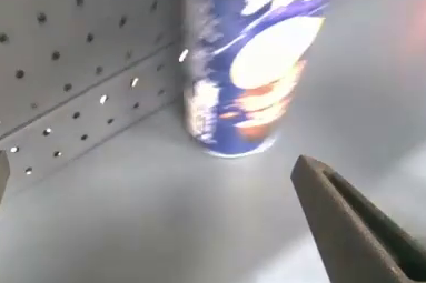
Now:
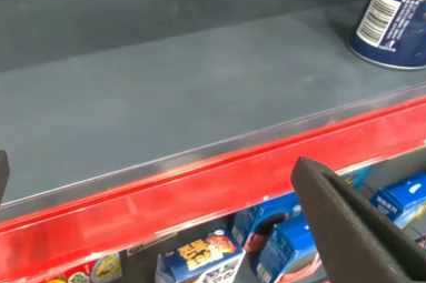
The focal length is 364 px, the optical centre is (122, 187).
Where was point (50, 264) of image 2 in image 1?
out of view
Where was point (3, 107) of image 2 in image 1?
out of view
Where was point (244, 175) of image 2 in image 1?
out of view
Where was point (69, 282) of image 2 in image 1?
out of view
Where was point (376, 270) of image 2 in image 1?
on the gripper
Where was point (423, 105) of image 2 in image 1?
out of view
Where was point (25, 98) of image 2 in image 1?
out of view
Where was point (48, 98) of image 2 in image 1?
out of view
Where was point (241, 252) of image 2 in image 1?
out of view
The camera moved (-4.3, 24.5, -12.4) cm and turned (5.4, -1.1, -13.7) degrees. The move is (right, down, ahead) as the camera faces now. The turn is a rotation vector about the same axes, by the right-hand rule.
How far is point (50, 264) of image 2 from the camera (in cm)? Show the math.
Same point in image 1: out of view, so can't triangulate
Estimated depth ~ 21.7 cm
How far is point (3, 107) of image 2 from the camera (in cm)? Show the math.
Same point in image 1: out of view, so can't triangulate
Estimated depth ~ 26.4 cm
